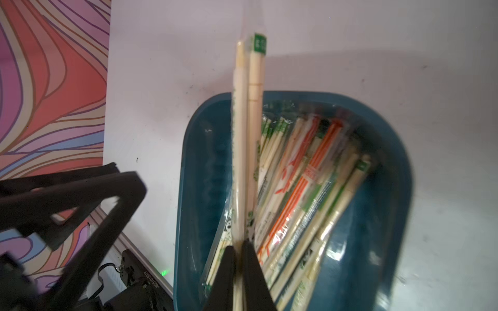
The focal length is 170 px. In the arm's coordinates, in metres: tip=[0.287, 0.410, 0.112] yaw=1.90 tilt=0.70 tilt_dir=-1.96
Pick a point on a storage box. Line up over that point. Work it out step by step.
Storage box: at (199, 167)
Spot straight below the gripper: (289, 211)
Gap right in the picture ≈ -0.100 m
Gap up in the picture ≈ 0.034 m
Picture right, in the arm's axes = (cos(yaw), sin(yaw)) = (cos(1.90), sin(1.90)) = (-0.323, 0.946)
Picture up, in the arm's axes = (-sin(yaw), cos(yaw)) = (-0.946, -0.323)
Move = gap right × picture right + gap up × picture up = -0.100 × (-0.323, 0.946) + 0.034 × (-0.946, -0.323) = (0.000, -0.106) m
Target = tip + move = (0.287, 0.410) + (0.000, -0.106) = (0.287, 0.304) m
Distance to move = √(0.000² + (-0.106)²) = 0.106 m
Lined up already (within 0.02 m)? 0.106 ≥ 0.02, so no
